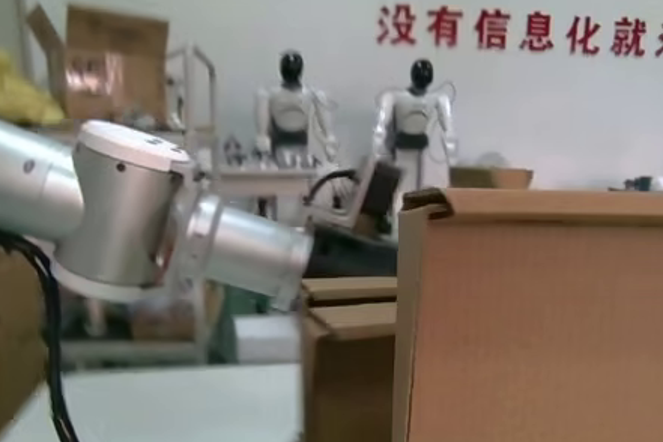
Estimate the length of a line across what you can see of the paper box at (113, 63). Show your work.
True size ≈ 33.0 cm
Edges: (48, 60), (165, 67)
Size in pixels = √((165 - 48)² + (67 - 60)²) = 117 px
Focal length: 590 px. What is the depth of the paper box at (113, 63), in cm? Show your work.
Depth = focal length · true size / size in pixels = 590 · 33.0 / 117 = 166.4 cm
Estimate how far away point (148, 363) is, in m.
1.846
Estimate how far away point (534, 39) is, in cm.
420.5
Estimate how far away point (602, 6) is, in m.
4.197
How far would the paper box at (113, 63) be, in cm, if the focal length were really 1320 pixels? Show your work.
Depth = focal length · true size / size in pixels = 1320 · 33.0 / 117 = 372.3 cm
